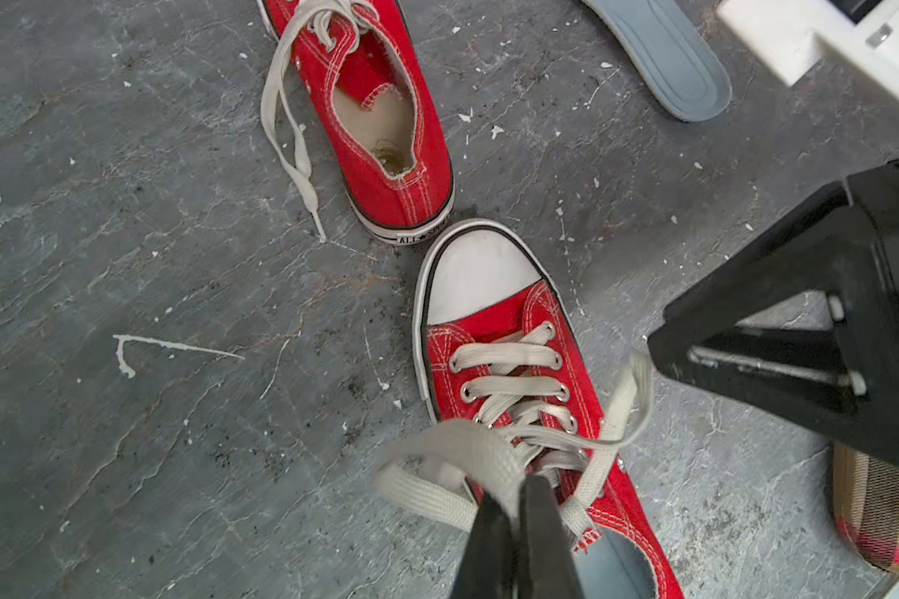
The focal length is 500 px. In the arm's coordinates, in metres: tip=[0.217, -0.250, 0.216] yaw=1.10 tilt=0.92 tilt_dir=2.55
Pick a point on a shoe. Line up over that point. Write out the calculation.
Shoe: at (392, 200)
Where the gripper would land: (458, 494)
Offset right in the picture: about -0.046 m
Offset up in the picture: about 0.138 m
Picture right, in the arm's axes = (cos(yaw), sin(yaw)) = (cos(1.10), sin(1.10)) = (0.454, 0.891)
Picture up, in the arm's axes = (-sin(yaw), cos(yaw)) = (-0.891, 0.454)
Move = offset right * picture right + offset up * picture up = -0.046 * (0.454, 0.891) + 0.138 * (-0.891, 0.454) = (-0.144, 0.022) m
Target = tip + move = (0.217, -0.250) + (-0.144, 0.022) = (0.073, -0.228) m
Length of the move = sqrt((-0.144)^2 + 0.022^2) = 0.146 m
Lined up before moving (within 0.02 m)? 0.146 >= 0.02, so no
